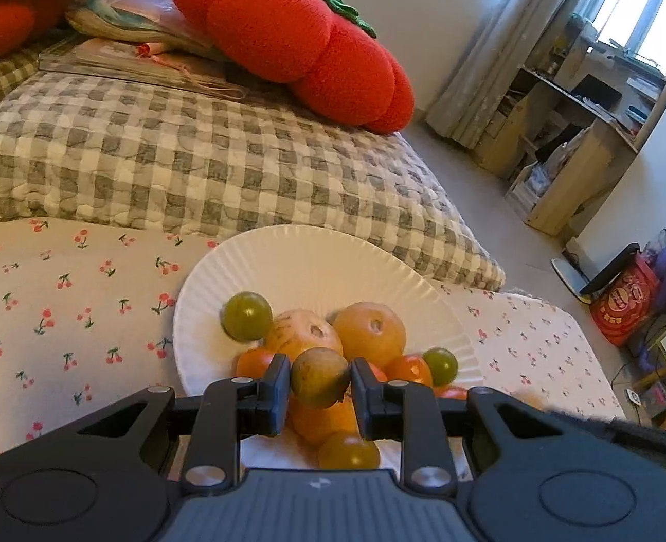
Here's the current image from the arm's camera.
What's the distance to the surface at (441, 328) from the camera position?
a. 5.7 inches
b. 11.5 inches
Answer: b
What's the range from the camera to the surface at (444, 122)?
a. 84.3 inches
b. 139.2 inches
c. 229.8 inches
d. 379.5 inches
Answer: a
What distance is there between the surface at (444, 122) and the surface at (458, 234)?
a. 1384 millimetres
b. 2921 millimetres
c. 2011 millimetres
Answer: c
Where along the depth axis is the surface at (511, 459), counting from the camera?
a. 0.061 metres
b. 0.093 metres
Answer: a
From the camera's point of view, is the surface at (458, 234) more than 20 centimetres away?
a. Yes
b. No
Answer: a
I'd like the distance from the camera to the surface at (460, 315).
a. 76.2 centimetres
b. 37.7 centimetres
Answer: b
